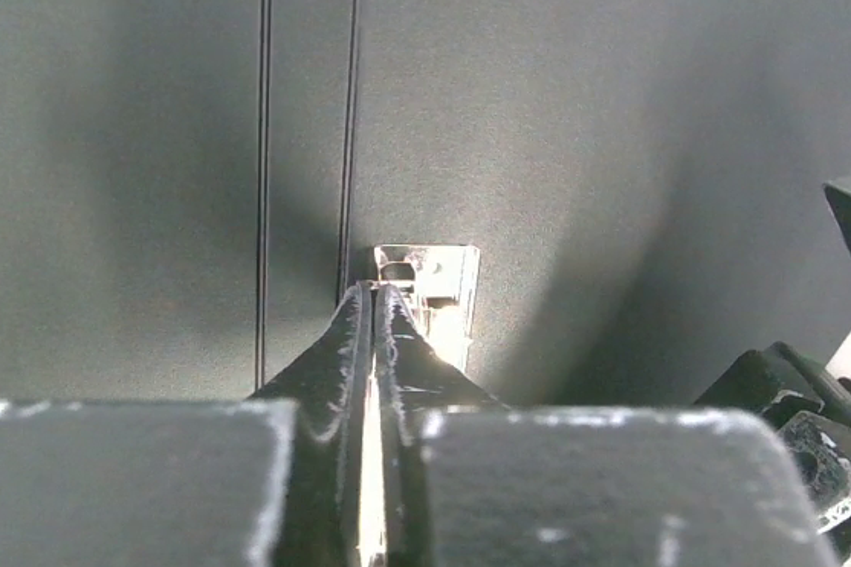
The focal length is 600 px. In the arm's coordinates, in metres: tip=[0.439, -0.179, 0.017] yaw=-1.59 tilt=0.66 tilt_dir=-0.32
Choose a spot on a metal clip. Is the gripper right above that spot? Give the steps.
Metal clip: at (437, 275)
Spot straight below the gripper: (358, 292)
Error right in the picture ≈ 0.019 m
Error up in the picture ≈ 0.004 m
Picture right, in the arm's axes = (cos(yaw), sin(yaw)) = (cos(-1.59), sin(-1.59)) = (-0.019, -1.000)
Picture up, in the arm's axes = (-sin(yaw), cos(yaw)) = (1.000, -0.019)
Move = error right × picture right + error up × picture up = 0.019 × (-0.019, -1.000) + 0.004 × (1.000, -0.019) = (0.004, -0.019) m
New position = tip + move = (0.439, -0.179) + (0.004, -0.019) = (0.443, -0.198) m
Length of the move = √(0.004² + (-0.019)²) = 0.019 m
Lined up (within 0.02 m)? 0.019 < 0.02, so yes
